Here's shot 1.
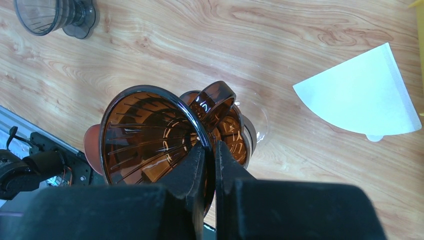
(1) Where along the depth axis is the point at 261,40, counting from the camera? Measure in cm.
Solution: 30.9 centimeters.
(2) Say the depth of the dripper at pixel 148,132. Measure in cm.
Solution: 18.0 centimeters.
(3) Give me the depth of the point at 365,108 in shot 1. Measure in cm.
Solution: 27.9 centimeters.
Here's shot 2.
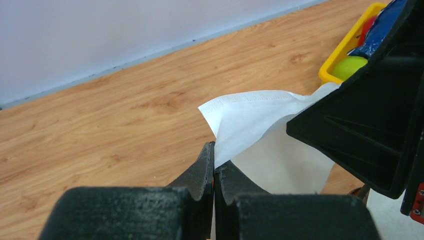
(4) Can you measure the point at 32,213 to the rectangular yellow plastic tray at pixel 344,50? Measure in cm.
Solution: 69.4 centimeters.
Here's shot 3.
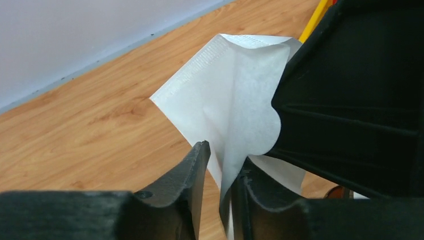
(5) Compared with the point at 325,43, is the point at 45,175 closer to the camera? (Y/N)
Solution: N.
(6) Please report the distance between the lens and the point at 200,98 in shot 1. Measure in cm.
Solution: 13.7 centimeters.
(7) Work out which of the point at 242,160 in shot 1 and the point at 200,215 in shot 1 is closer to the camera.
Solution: The point at 200,215 in shot 1.
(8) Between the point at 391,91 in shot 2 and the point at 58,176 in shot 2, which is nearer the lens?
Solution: The point at 391,91 in shot 2.
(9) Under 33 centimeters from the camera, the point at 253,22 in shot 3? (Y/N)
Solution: N.
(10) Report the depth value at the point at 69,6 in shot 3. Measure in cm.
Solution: 45.3 centimeters.
